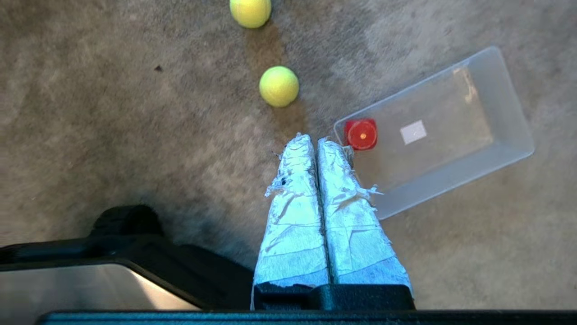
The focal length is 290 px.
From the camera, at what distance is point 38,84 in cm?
54.5

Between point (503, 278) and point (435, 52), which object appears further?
point (503, 278)

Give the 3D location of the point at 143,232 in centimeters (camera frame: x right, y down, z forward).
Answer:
(-26.4, 12.3, 51.9)

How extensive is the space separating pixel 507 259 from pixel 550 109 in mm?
290

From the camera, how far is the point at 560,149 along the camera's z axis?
51.6 centimetres

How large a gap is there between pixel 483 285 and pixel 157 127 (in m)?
0.710

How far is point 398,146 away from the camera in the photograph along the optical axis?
52.9 centimetres

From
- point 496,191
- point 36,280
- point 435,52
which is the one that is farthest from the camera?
point 496,191

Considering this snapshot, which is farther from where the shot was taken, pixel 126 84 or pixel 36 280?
pixel 126 84

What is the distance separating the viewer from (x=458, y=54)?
494mm

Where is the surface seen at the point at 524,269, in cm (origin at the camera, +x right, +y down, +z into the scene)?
(46.2, 20.6, 56.5)

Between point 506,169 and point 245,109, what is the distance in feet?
1.615

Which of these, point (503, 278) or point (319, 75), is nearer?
point (319, 75)

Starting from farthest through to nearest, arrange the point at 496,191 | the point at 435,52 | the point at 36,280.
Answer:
the point at 496,191 → the point at 435,52 → the point at 36,280

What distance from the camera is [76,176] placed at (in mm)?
577

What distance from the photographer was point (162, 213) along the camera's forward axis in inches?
22.94

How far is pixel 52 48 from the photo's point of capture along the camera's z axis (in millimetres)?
530

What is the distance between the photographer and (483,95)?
492 millimetres

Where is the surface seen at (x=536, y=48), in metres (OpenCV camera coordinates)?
(0.418, -0.195, 0.487)

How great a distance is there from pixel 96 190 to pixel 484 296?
0.812 metres

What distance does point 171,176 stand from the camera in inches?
22.28

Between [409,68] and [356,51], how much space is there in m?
0.097

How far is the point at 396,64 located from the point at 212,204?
1.404ft
